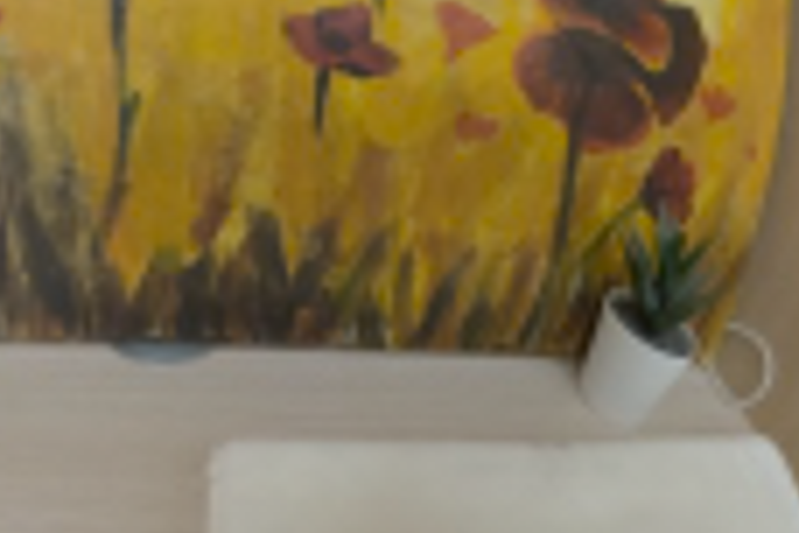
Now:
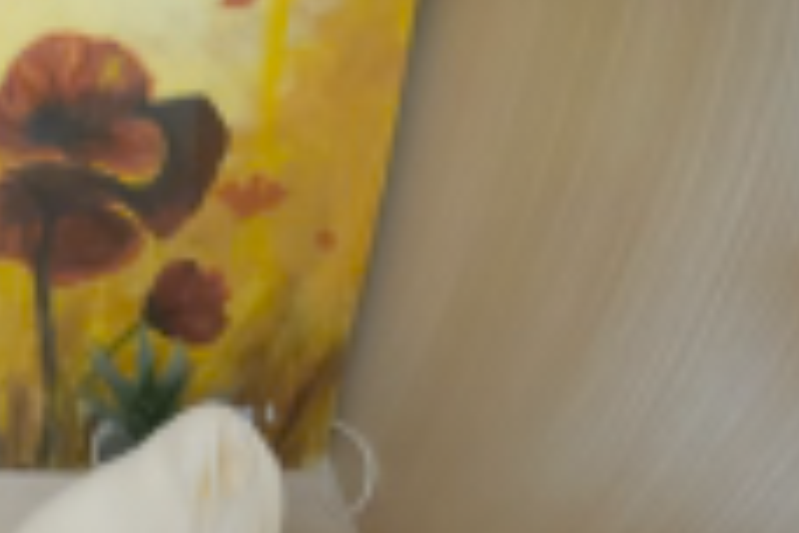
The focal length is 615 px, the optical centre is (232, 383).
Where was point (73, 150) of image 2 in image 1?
[612, 26]
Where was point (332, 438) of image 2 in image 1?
[727, 336]
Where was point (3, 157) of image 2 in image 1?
[557, 13]
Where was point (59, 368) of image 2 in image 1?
[568, 236]
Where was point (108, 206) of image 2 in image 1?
[631, 84]
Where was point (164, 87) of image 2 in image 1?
out of view
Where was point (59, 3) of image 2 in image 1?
out of view
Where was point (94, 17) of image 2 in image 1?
out of view
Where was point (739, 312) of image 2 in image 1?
out of view
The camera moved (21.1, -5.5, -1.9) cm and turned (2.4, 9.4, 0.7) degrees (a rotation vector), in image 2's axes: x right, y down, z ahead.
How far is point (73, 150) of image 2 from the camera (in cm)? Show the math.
Same point in image 1: (612, 26)
Lens distortion: too large to triangulate
Depth by eye ≈ 25.8 cm
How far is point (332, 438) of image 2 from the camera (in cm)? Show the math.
Same point in image 1: (727, 336)
Lens distortion: too large to triangulate
Depth by eye ≈ 37.7 cm
